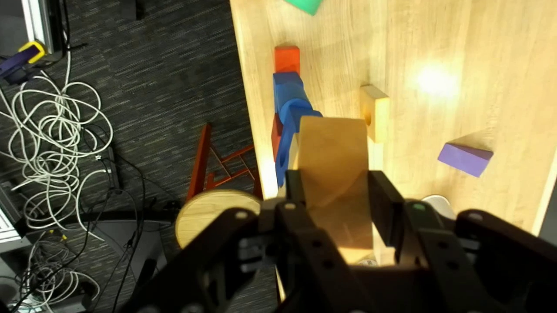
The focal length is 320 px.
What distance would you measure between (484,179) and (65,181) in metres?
1.746

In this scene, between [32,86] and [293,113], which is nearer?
[293,113]

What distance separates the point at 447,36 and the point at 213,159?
49.50 inches

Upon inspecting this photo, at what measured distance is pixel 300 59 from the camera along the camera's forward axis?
0.515 m

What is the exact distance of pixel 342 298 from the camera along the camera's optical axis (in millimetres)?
72

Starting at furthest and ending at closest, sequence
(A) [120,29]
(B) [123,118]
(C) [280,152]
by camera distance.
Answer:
(B) [123,118]
(A) [120,29]
(C) [280,152]

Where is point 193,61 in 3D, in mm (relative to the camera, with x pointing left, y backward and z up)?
(377, -1419, 423)

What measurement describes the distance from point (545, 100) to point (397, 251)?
633 mm

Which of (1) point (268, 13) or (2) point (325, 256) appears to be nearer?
(2) point (325, 256)

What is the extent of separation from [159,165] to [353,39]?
1.355 meters

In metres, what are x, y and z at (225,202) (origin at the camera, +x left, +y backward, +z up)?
(0.167, -1.002, -0.144)

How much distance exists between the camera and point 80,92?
1.433 meters

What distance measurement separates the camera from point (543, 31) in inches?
20.53

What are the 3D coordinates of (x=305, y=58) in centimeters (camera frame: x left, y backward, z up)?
(-4.3, -51.5, 15.9)

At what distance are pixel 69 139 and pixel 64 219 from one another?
16.72 inches

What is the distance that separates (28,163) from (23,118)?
0.728 feet

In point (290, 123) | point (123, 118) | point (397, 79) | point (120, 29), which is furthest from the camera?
point (123, 118)

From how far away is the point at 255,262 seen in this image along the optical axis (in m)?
0.117

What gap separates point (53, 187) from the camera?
5.213ft

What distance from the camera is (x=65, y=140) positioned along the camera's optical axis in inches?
59.43

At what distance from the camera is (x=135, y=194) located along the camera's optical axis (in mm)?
1684

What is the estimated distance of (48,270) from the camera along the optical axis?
5.893ft

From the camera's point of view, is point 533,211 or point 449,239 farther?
point 533,211
